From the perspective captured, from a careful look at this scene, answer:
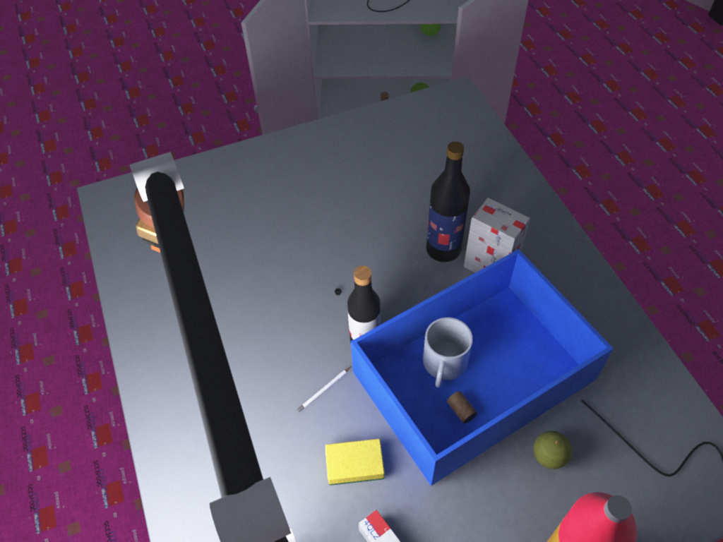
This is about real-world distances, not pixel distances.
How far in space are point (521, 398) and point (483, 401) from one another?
0.235 ft

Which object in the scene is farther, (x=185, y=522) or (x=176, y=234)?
(x=185, y=522)

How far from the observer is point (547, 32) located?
10.341 feet

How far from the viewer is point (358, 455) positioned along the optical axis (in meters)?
1.213

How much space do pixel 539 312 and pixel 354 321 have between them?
37.7cm

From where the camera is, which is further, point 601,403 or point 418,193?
point 418,193

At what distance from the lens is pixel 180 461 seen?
124.7 cm

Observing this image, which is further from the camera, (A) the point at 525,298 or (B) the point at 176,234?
(A) the point at 525,298

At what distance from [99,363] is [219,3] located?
6.349ft

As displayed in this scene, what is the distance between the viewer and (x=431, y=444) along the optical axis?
4.108ft

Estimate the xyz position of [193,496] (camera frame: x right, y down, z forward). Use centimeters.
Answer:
(-29.0, 39.1, 121.1)

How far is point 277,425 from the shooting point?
1283mm

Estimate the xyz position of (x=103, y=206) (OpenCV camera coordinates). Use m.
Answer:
(-0.591, -0.148, 1.602)

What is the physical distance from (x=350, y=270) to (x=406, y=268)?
118 millimetres

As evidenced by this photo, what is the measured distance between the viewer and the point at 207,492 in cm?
121.5

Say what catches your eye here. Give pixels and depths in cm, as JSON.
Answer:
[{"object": "pen", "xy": [323, 389], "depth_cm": 131.4}, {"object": "box", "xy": [494, 234], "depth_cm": 134.0}]

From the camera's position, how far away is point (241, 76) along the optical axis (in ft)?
9.922

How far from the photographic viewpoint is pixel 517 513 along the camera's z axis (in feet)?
3.876
